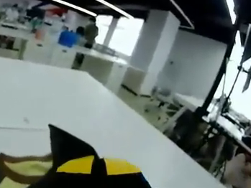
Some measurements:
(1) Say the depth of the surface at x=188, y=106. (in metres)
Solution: 1.902 metres
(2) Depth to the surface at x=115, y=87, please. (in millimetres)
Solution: 3238 millimetres
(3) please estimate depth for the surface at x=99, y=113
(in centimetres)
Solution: 53.6 centimetres
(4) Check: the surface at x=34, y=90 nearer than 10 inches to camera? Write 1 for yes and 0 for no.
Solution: 0
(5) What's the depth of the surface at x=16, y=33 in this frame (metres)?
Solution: 1.805 metres
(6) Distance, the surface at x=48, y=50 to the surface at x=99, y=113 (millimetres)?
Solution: 1864 millimetres
